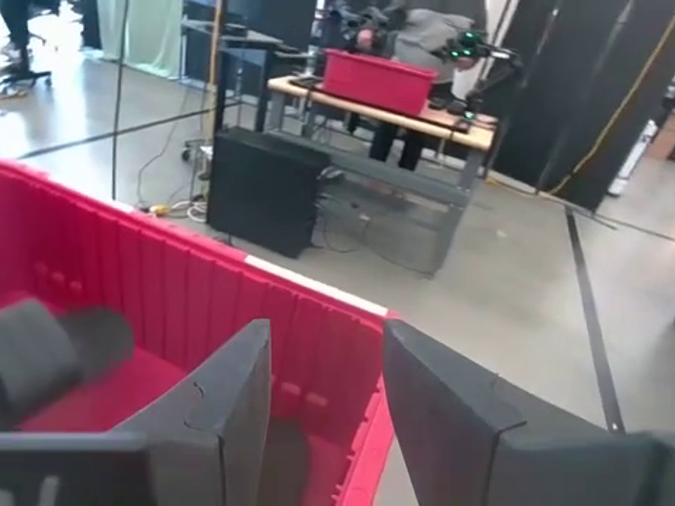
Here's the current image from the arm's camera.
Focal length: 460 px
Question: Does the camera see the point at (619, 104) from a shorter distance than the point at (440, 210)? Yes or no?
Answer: No.

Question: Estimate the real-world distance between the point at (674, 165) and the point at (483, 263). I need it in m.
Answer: 4.24

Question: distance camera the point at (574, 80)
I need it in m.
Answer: 3.76

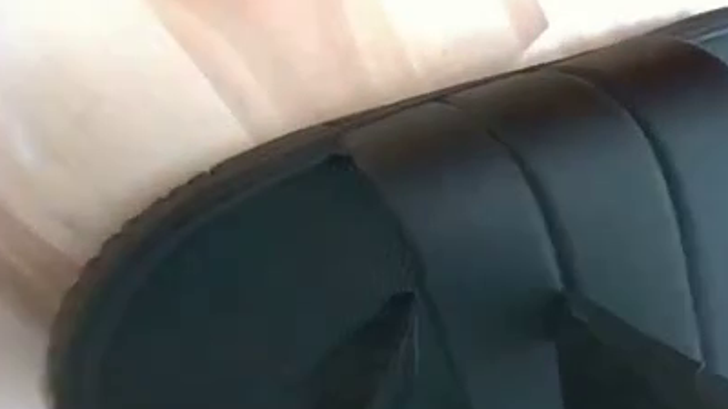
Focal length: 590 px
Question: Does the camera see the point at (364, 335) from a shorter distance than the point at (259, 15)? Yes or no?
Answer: Yes.

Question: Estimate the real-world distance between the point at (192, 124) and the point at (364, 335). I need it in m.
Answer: 0.07

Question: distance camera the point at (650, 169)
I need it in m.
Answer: 0.12

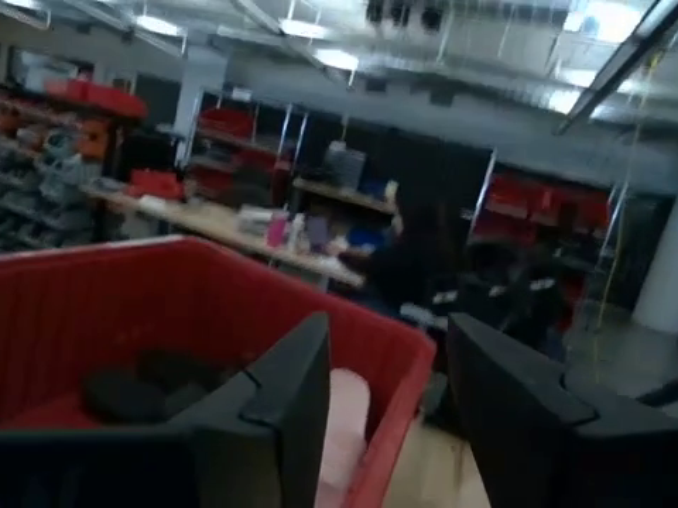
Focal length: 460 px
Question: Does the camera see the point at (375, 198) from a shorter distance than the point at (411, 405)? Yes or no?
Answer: No.

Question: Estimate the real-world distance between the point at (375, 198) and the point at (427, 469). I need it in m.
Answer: 4.48

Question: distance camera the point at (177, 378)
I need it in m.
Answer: 0.66

